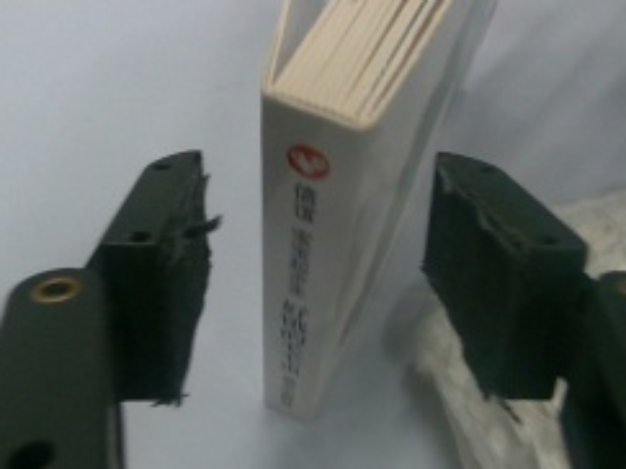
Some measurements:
For the surface at x=513, y=372 and the surface at x=294, y=395, whose distance to the camera is larger?
1) the surface at x=294, y=395
2) the surface at x=513, y=372
Answer:
1)
What's the distance from my viewpoint to the surface at x=400, y=37?
1) 13.3 cm
2) 7.7 cm
Answer:
2)
Does the camera see the surface at x=609, y=114 from a shorter distance than the surface at x=336, y=434?
1) Yes
2) No
Answer:
2)
please estimate depth for the surface at x=521, y=99
1) 26.9 cm
2) 47.2 cm
Answer:
1)
